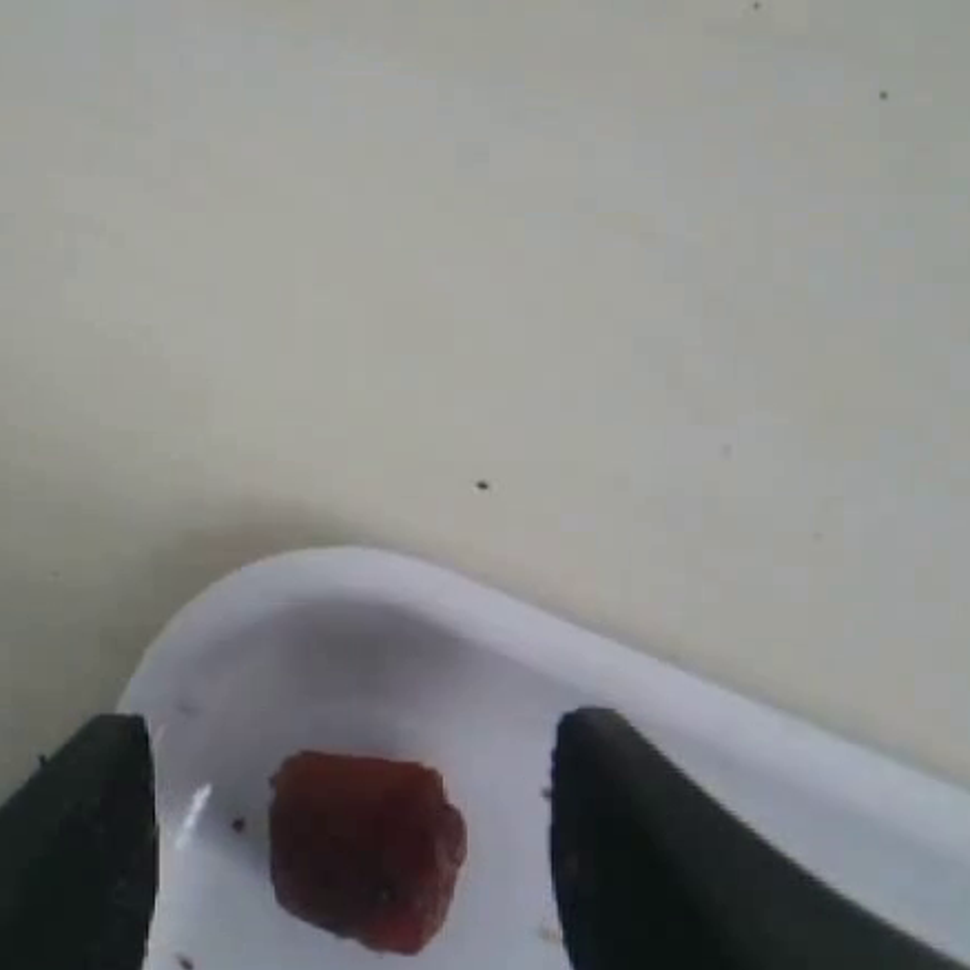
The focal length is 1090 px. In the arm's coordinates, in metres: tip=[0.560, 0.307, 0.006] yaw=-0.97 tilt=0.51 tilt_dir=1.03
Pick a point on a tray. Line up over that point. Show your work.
Tray: pixel (306, 596)
Spot straight below the gripper: (375, 780)
Error right in the image ~ -0.012 m
Error up in the image ~ 0.021 m
Image right, in the arm's axes = (cos(yaw), sin(yaw)) = (cos(-0.97), sin(-0.97)) = (0.565, -0.825)
Image up, in the arm's axes = (-sin(yaw), cos(yaw)) = (0.825, 0.565)
Move = error right * image right + error up * image up = -0.012 * (0.565, -0.825) + 0.021 * (0.825, 0.565) = (0.011, 0.022) m
New position = tip + move = (0.560, 0.307) + (0.011, 0.022) = (0.571, 0.329) m
Distance to move = sqrt(0.011**2 + 0.022**2) = 0.025 m
Lined up to begin with (within 0.02 m)? 0.025 >= 0.02, so no
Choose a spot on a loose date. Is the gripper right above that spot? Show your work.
Loose date: pixel (366, 851)
Spot straight below the gripper: (375, 780)
Error right in the image ~ -0.001 m
Error up in the image ~ -0.008 m
Image right, in the arm's axes = (cos(yaw), sin(yaw)) = (cos(-0.97), sin(-0.97)) = (0.565, -0.825)
Image up, in the arm's axes = (-sin(yaw), cos(yaw)) = (0.825, 0.565)
Move = error right * image right + error up * image up = -0.001 * (0.565, -0.825) + (-0.008) * (0.825, 0.565) = (-0.007, -0.004) m
New position = tip + move = (0.560, 0.307) + (-0.007, -0.004) = (0.553, 0.303) m
Distance to move = sqrt((-0.007)**2 + (-0.004)**2) = 0.008 m
Lined up (within 0.02 m)? 0.008 < 0.02, so yes
